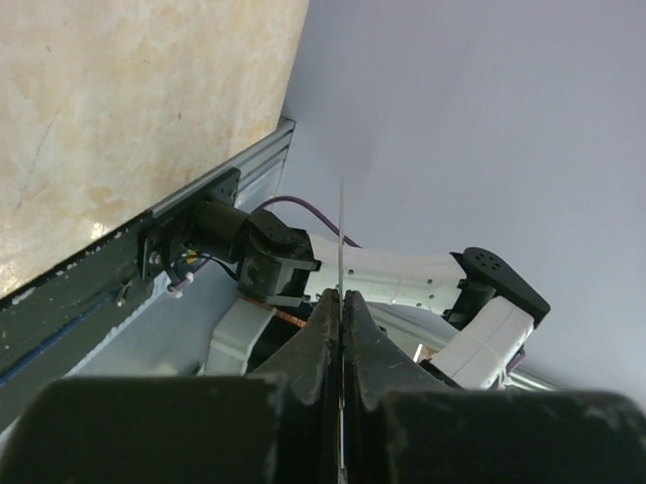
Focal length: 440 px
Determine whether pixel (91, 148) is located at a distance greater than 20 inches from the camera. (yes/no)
no
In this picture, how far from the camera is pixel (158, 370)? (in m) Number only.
0.627
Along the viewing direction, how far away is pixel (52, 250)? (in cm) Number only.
32.0
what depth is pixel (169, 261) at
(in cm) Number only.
47.6
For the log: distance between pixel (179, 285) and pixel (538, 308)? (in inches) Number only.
17.0
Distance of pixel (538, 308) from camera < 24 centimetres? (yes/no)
no
